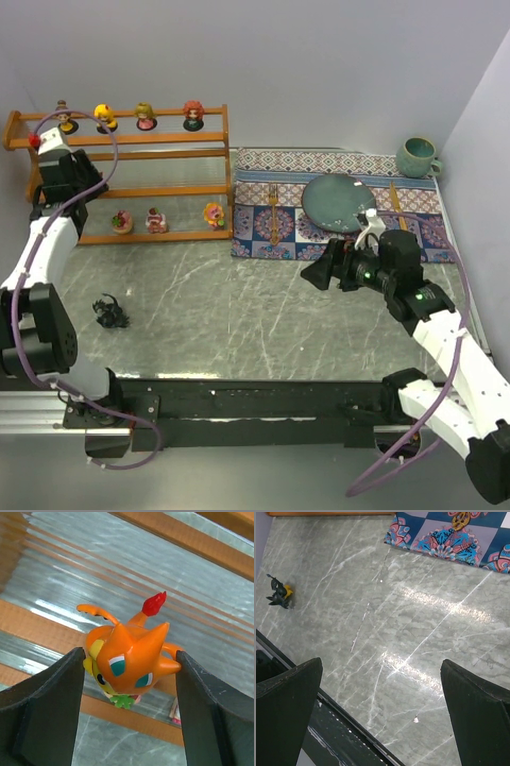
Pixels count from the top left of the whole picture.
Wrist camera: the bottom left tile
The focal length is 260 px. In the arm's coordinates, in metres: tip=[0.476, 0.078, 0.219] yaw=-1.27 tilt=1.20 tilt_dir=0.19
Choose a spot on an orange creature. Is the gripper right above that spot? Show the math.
Orange creature: at (130, 653)
Going straight down, the gripper lands at: (132, 655)
Gap right in the image ≈ -0.005 m
Gap up in the image ≈ -0.003 m
Image right, in the arm's axes = (cos(yaw), sin(yaw)) = (cos(-1.27), sin(-1.27)) = (0.296, -0.955)
Image up, in the arm's axes = (-sin(yaw), cos(yaw)) = (0.955, 0.296)
Move = gap right × image right + gap up × image up = -0.005 × (0.296, -0.955) + (-0.003) × (0.955, 0.296) = (-0.004, 0.004) m
Goal = tip + move = (0.476, 0.078) + (-0.004, 0.004) = (0.472, 0.082) m
Length of the move = √((-0.004)² + 0.004²) = 0.006 m
Lined up (within 0.02 m)? 0.006 < 0.02, so yes
